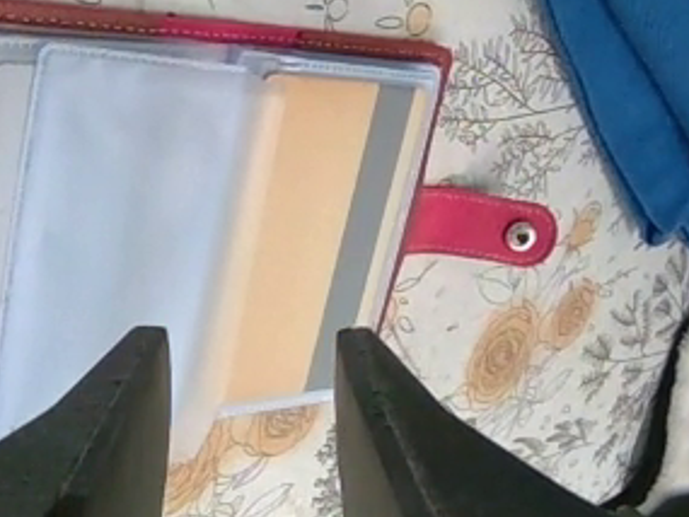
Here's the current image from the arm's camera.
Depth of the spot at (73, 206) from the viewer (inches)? 8.2 in
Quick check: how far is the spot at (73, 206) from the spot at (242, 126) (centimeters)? 4.3 cm
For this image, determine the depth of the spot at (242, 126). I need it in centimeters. 23.0 cm
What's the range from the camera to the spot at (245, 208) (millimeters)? 241 mm
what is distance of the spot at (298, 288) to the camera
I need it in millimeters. 264 mm
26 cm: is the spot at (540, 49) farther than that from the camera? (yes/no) Yes
